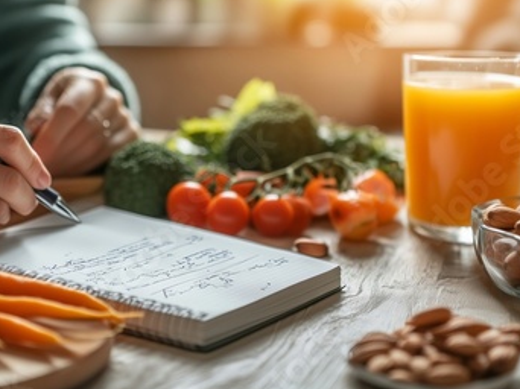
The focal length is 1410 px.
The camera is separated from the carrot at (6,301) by 24 inches.
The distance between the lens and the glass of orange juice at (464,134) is 31 inches.
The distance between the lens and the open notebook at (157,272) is 27 inches.
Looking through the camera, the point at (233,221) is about 32 inches away.
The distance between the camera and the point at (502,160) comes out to 31 inches.
